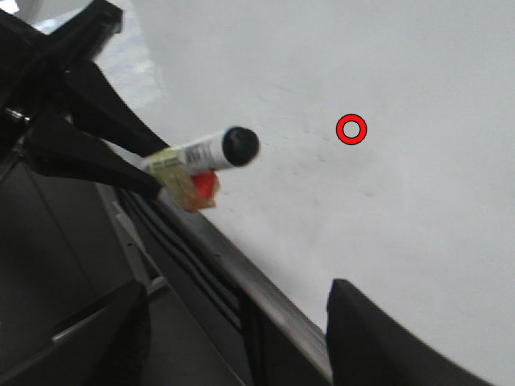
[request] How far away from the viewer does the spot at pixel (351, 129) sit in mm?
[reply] approx. 277 millimetres
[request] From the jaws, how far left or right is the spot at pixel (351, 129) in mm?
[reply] 73 millimetres right
